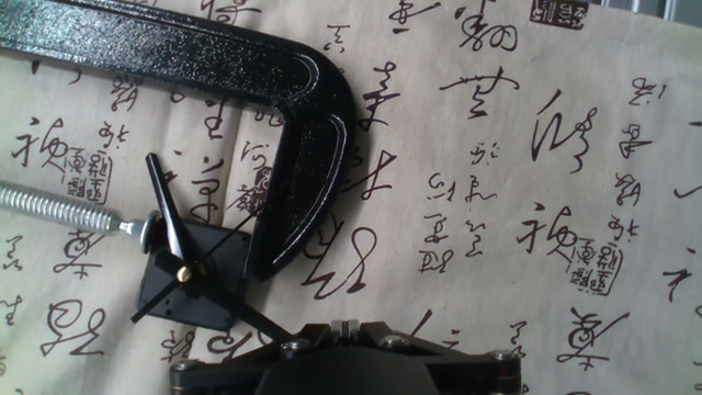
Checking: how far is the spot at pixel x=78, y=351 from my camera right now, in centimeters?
Roughly 27.6 cm
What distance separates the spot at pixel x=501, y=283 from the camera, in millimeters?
Roughly 281 mm
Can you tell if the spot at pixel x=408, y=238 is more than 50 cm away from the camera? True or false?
False
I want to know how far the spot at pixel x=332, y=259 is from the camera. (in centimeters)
Roughly 28.3 cm
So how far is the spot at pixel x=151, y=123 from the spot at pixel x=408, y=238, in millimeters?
Roughly 163 mm
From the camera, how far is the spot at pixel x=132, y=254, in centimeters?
Roughly 28.4 cm
